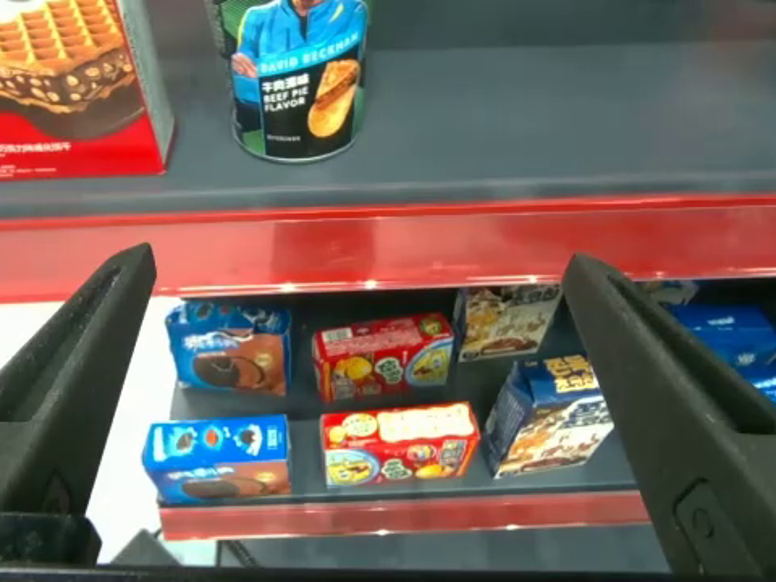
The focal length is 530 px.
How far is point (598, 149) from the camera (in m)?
0.244
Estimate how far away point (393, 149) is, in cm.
24.7
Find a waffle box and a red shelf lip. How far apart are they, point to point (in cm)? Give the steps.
Waffle box: pixel (393, 445), depth ≈ 48.2 cm
Red shelf lip: pixel (702, 235), depth ≈ 23.2 cm
Offset across the image ≈ 19.1 cm
Depth offset = 48.2 - 23.2 = 25.0 cm
Distance = √(offset across the image² + depth offset²) = √(19.1² + 25.0²) = 31.5 cm
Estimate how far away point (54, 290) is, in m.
0.240
